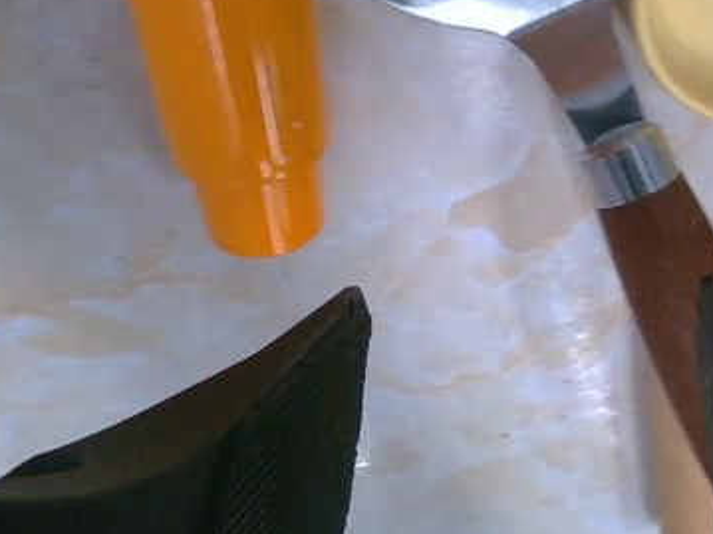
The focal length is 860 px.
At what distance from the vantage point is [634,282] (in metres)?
0.17

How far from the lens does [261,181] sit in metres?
0.17

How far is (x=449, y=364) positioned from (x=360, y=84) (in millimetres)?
90

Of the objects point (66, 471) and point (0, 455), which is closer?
point (66, 471)

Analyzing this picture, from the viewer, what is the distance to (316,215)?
0.601 ft

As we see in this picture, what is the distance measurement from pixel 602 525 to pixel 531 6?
0.20 m

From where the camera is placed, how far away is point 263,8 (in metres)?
0.15

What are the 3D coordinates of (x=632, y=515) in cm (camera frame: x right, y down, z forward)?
(9.7, 8.8, 29.6)

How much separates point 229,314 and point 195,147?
7.0cm

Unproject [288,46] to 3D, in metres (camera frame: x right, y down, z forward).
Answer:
(-0.011, -0.039, 0.155)

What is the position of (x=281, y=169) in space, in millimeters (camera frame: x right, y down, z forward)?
(-13, -19, 169)

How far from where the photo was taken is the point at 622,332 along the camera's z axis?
0.24 meters

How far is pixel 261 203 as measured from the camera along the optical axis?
173 millimetres

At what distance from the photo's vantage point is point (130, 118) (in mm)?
192

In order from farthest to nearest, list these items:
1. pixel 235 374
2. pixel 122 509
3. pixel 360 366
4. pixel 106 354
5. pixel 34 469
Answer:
pixel 106 354 → pixel 360 366 → pixel 235 374 → pixel 34 469 → pixel 122 509

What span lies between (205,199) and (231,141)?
1.8 centimetres

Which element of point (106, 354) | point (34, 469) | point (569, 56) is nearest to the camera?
point (34, 469)

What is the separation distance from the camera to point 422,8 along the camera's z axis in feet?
0.58

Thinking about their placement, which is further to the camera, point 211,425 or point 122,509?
point 211,425

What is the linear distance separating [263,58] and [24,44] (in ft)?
0.18

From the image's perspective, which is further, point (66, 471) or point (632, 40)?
point (632, 40)

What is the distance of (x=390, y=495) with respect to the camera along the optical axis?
277mm
